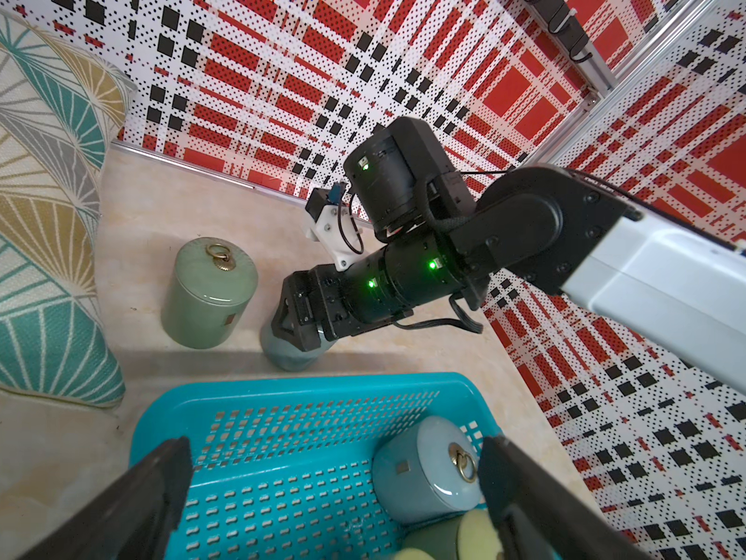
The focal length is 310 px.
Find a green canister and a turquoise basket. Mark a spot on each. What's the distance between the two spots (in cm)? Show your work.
Green canister: at (215, 273), depth: about 30.2 cm
Turquoise basket: at (286, 440), depth: about 29.0 cm
Difference across the image: about 16.1 cm
Depth difference = 30.2 - 29.0 = 1.2 cm
Straight-line distance = sqrt(difference across the image^2 + depth difference^2) = sqrt(16.1^2 + 1.2^2) = 16.1 cm
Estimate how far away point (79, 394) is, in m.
0.195
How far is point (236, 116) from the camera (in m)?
0.536
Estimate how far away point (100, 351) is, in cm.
20.4
